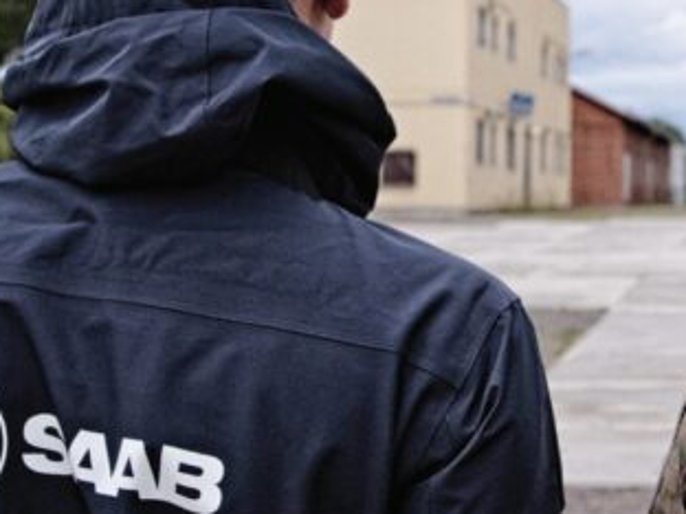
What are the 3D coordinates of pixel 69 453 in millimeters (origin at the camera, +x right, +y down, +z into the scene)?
(-288, 206, 1666)

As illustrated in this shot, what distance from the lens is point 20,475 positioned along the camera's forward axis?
1676mm

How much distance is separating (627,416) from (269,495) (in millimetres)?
9480

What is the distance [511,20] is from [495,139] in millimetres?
4374

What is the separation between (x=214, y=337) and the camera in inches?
65.5

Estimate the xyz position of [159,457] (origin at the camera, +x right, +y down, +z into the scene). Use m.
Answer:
(-0.19, 0.21, 1.64)

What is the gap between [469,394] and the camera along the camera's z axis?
1.63 meters

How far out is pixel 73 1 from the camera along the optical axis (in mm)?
1778

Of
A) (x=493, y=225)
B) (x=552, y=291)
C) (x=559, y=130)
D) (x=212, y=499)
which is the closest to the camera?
(x=212, y=499)

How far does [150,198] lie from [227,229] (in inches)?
3.8

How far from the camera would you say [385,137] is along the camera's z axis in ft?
6.01

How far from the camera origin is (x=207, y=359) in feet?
5.43

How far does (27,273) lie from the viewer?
1.71 meters

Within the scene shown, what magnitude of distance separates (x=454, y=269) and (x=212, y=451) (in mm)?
321

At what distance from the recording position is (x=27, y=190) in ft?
5.83

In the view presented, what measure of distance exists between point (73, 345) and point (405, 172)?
42371 millimetres

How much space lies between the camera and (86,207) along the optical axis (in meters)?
1.73

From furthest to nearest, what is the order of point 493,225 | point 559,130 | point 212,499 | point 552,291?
point 559,130, point 493,225, point 552,291, point 212,499

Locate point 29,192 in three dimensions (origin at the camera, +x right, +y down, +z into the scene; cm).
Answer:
(-35, -7, 177)

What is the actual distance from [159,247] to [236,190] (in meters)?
0.11

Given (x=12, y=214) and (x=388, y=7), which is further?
(x=388, y=7)

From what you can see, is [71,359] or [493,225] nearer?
[71,359]

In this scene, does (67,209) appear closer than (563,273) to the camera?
Yes
